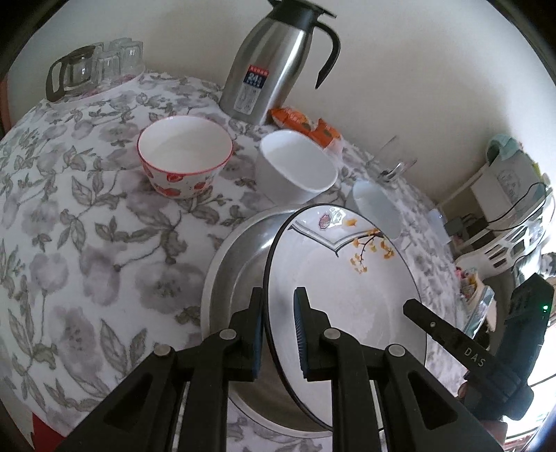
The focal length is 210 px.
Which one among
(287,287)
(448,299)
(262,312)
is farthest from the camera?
(448,299)

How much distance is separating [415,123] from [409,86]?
12.1 centimetres

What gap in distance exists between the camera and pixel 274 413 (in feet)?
0.390

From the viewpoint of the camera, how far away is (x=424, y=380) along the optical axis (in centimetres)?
4.7

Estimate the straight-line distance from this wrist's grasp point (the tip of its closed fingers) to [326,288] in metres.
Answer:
0.052

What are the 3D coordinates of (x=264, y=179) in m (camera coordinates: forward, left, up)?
(0.268, 0.016, 0.077)

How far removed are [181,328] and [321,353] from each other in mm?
156

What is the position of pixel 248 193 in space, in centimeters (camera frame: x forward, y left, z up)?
(28.4, 3.9, 6.1)

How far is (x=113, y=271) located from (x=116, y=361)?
0.091 m

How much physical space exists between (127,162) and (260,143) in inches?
7.31

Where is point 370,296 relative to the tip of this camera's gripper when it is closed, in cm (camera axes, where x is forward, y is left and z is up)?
(5.4, -8.9, -2.0)

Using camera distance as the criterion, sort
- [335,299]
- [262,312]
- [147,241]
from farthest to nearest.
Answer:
[147,241], [335,299], [262,312]

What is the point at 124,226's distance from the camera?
19.2cm

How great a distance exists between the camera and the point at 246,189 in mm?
288

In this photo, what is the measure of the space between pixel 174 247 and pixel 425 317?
260 millimetres

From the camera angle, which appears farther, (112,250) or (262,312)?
(112,250)

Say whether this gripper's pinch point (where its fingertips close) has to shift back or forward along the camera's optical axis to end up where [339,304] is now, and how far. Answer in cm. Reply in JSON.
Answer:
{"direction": "forward", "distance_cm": 3.3}

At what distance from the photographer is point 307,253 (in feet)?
0.541

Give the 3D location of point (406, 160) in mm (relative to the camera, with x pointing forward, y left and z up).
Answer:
(395, -293, 178)

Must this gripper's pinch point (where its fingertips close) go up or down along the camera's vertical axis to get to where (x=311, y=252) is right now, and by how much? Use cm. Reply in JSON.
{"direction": "up", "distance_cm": 2.4}

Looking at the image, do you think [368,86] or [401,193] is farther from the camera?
[401,193]

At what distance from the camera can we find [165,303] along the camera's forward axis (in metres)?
0.180

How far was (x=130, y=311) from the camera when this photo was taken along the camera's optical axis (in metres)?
0.160

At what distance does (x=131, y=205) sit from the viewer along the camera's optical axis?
20.5 centimetres

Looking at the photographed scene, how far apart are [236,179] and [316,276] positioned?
0.190 metres

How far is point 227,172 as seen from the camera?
0.288 m

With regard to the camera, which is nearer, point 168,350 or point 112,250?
point 168,350
